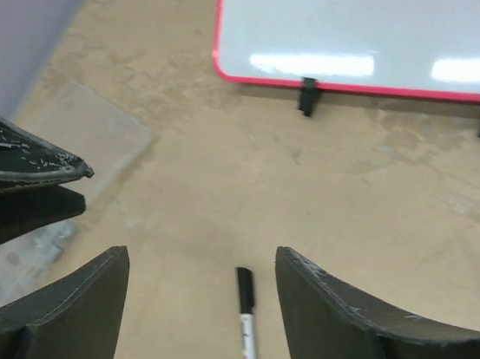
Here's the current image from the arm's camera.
- Can you confirm whether the gripper is to the right of the whiteboard seen at (453,39)?
A: No B: Yes
- A
- If the gripper wants to line up with the marker seen at (244,273), which way should it move laterally?
A: left B: right
- B
- Would a 2 inches forward shift leave the gripper's fingertips short of the marker seen at (244,273)?
A: Yes B: No
- A
- The direction from the whiteboard seen at (453,39) to the marker seen at (244,273) in the image: down or up?
A: up B: down
- B
- Would the gripper fingertips overshoot the whiteboard seen at (453,39) given a forward move of 10 inches?
A: Yes B: No
- A
